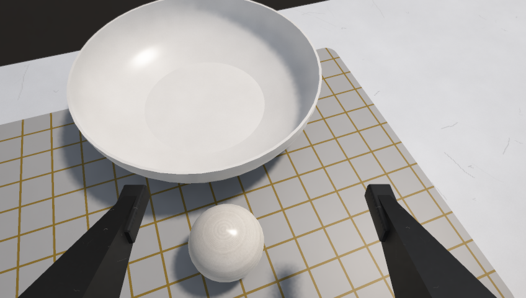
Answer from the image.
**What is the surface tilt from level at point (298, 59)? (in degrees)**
56

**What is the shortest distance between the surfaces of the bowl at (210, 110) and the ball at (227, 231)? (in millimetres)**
14

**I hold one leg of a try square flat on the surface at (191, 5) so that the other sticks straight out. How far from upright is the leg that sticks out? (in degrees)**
82

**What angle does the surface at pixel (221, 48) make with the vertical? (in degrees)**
65

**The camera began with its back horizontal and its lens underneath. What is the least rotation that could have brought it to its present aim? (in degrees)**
33

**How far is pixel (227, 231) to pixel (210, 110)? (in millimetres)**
113

